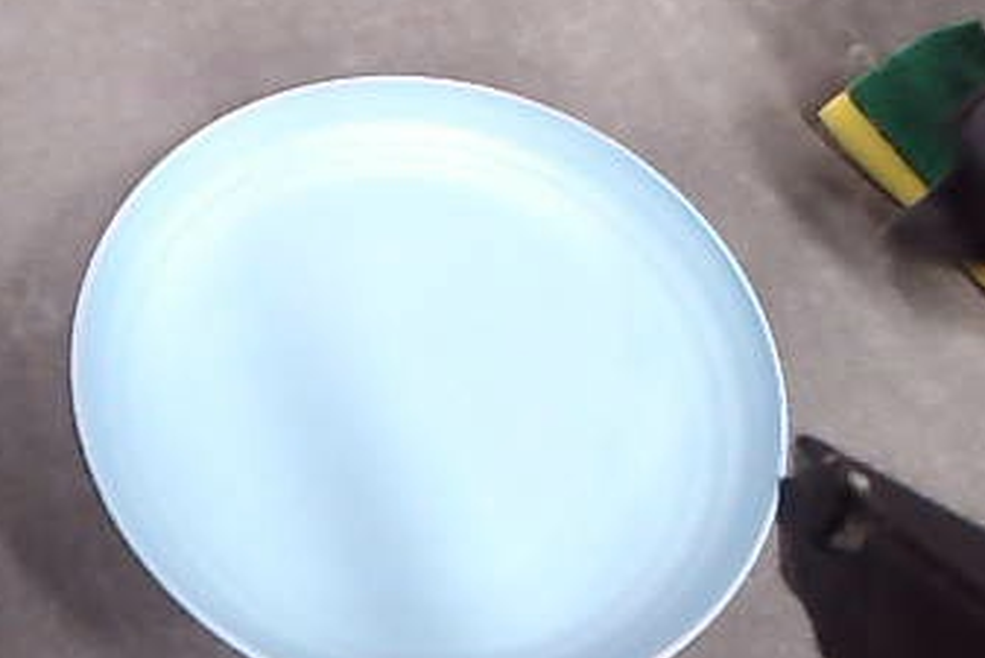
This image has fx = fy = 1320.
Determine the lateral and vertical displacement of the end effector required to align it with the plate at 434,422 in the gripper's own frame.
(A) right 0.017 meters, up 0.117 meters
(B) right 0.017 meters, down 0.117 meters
B
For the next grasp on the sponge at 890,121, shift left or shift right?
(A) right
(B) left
A
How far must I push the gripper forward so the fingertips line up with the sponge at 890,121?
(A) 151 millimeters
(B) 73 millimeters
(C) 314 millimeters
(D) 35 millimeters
C
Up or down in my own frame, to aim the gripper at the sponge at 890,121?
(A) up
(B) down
B
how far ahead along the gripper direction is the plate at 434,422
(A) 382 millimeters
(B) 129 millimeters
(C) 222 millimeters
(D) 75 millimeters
C
